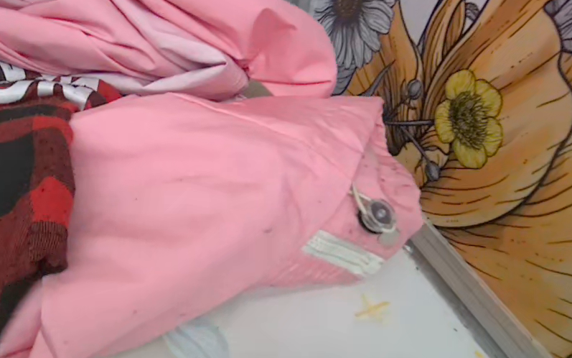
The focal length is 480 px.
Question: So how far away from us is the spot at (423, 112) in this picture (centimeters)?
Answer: about 44.7cm

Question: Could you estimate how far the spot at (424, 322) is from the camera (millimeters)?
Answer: about 312mm

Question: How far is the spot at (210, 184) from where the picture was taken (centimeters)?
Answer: about 23.8cm

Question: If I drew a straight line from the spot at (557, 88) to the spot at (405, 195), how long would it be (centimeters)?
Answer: about 12.1cm

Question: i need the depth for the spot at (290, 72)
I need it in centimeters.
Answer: about 35.5cm

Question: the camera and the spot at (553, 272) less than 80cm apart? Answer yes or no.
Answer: yes

